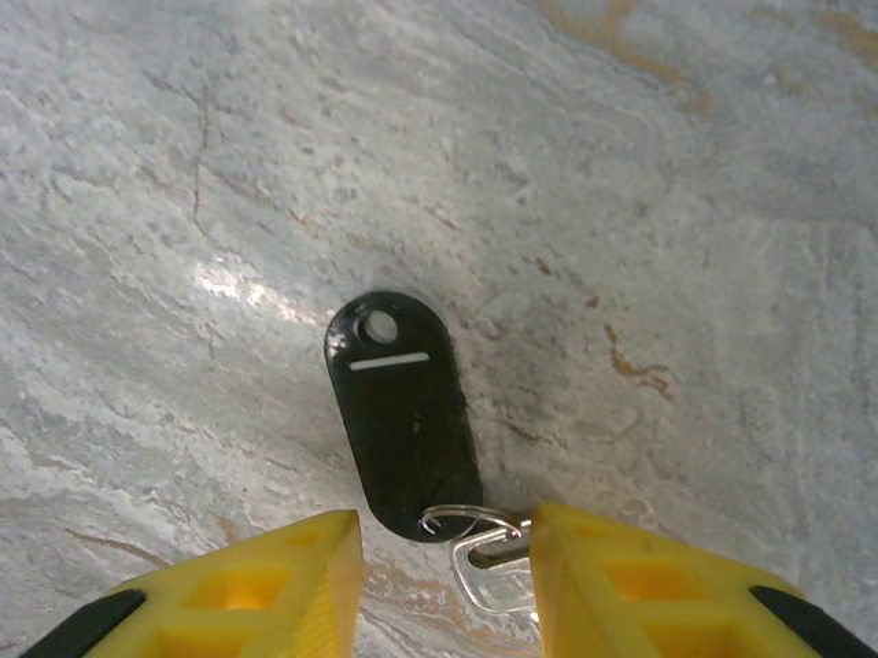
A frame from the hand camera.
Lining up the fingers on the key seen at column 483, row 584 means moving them 0.7 cm right and 2.0 cm down.
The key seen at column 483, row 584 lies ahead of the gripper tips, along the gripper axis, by 0.5 cm.
